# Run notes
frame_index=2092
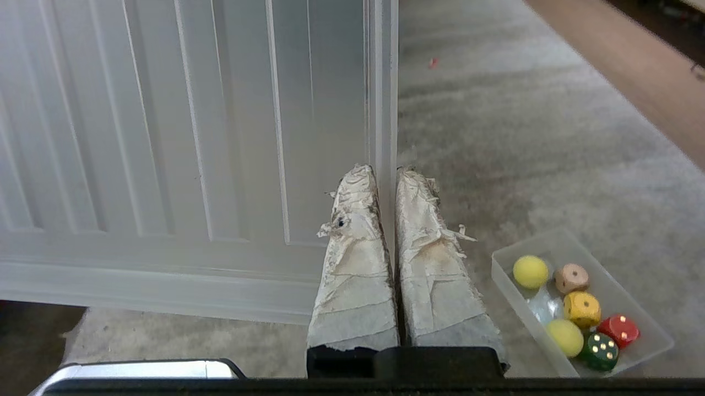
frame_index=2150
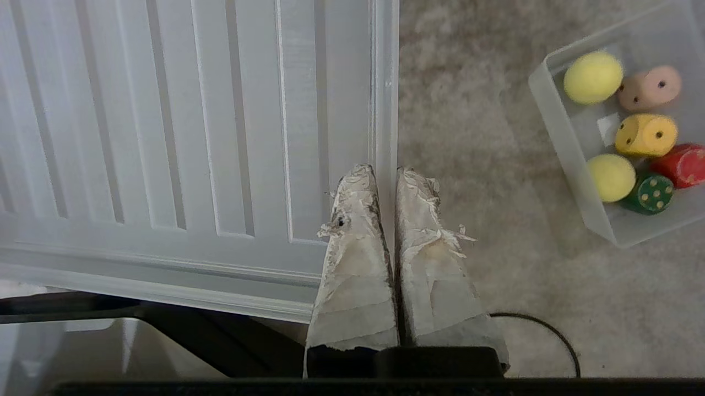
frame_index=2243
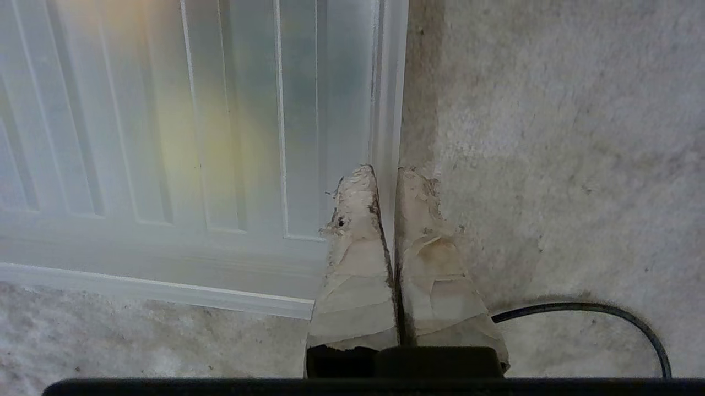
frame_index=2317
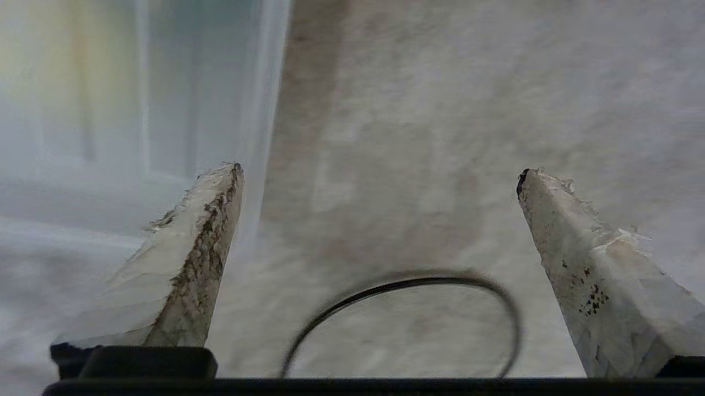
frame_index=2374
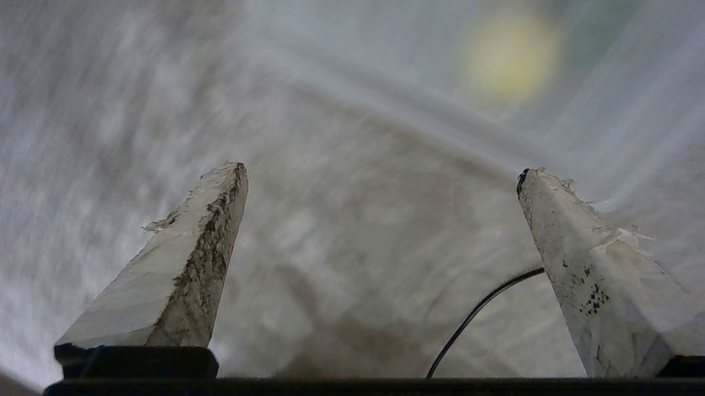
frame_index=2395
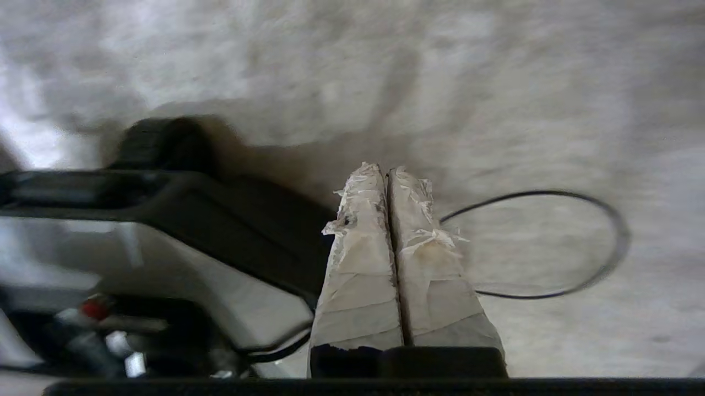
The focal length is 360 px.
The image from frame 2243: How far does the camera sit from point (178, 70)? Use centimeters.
It's about 21.1 centimetres away.
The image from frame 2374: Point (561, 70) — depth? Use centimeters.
Depth: 28.0 centimetres.
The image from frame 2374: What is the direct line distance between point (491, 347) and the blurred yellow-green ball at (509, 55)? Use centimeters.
Somewhere around 35.7 centimetres.
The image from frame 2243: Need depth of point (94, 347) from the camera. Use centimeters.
Maybe 32.2 centimetres.
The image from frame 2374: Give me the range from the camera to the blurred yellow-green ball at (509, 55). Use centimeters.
Close to 27.9 centimetres.
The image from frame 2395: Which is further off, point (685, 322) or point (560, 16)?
point (685, 322)
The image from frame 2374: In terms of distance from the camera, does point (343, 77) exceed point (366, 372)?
No
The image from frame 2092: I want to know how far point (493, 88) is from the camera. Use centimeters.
I'd say 119.2 centimetres.
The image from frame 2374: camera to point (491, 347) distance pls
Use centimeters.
I'd say 45.4 centimetres.
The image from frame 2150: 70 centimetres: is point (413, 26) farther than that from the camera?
No
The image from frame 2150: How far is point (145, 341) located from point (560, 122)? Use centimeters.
They're about 52.7 centimetres apart.
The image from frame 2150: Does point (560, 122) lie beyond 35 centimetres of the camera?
Yes
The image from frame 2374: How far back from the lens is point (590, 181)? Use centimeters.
Close to 32.6 centimetres.
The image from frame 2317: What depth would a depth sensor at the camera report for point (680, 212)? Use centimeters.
Looks like 29.8 centimetres.
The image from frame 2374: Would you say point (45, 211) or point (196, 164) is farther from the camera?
Point (45, 211) is further.
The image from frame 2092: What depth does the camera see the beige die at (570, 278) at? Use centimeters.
I'd say 68.3 centimetres.
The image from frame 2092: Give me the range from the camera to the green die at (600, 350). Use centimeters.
About 59.9 centimetres.
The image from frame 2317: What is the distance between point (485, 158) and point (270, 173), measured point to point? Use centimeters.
Around 14.1 centimetres, point to point.
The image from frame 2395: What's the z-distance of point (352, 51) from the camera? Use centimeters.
Approximately 41.8 centimetres.
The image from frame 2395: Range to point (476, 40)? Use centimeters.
Estimated at 38.7 centimetres.
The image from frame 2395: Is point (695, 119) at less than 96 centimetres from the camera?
Yes
